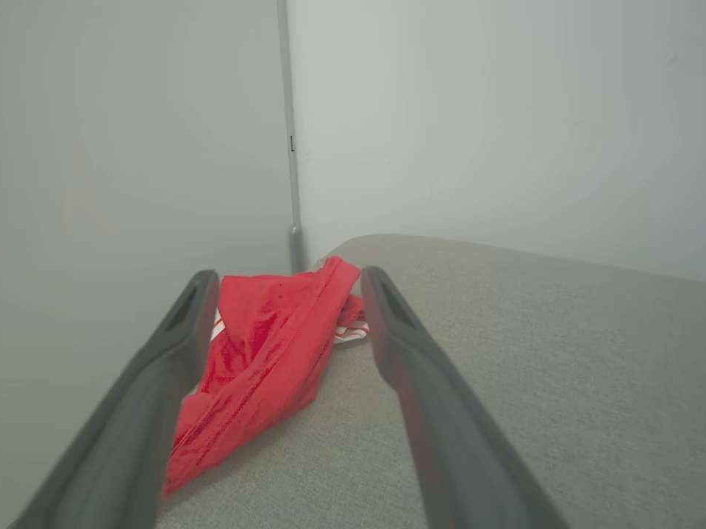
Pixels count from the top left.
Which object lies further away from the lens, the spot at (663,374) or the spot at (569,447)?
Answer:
The spot at (663,374) is further away.
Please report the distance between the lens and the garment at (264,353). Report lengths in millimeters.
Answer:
The depth is 300 mm.
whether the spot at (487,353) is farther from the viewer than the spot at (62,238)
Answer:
no
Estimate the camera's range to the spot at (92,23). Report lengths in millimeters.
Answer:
Estimated at 408 mm.
